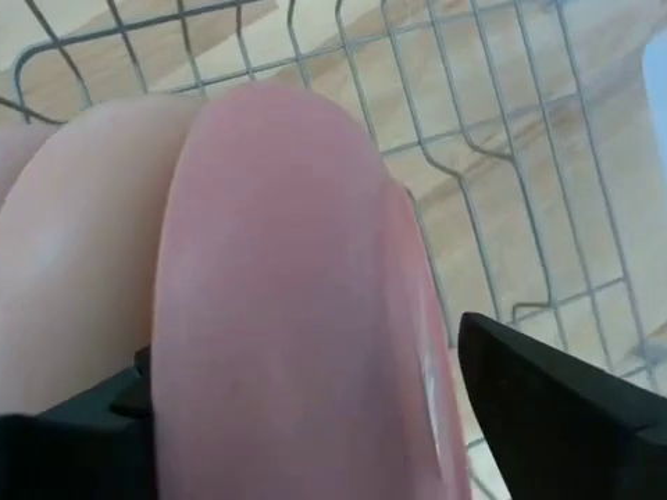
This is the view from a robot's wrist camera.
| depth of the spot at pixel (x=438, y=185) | 28.7 centimeters. |
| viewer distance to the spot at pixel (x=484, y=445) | 29.6 centimeters. |
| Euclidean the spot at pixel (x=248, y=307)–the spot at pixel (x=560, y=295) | 29.6 centimeters. |
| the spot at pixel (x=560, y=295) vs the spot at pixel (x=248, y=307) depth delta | 24.5 centimeters. |
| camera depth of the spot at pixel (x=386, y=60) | 27.5 centimeters. |
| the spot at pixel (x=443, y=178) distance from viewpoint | 28.8 centimeters. |
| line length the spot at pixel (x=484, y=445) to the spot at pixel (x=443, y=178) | 17.3 centimeters. |
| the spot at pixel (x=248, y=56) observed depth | 25.3 centimeters. |
